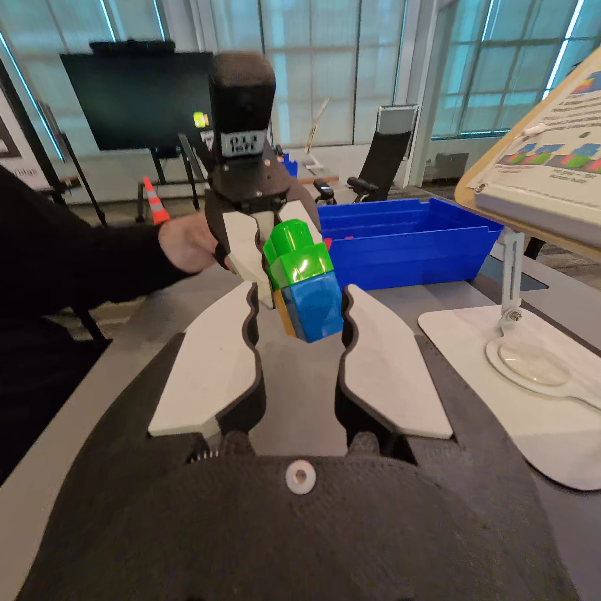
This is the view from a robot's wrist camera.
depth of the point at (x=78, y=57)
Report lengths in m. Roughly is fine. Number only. 2.8
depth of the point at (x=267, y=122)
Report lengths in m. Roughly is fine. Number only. 0.2
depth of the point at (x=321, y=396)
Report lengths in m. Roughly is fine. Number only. 0.3
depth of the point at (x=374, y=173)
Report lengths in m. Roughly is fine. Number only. 1.4
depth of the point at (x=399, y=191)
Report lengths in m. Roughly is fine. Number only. 4.7
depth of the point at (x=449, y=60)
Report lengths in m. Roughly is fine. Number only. 4.1
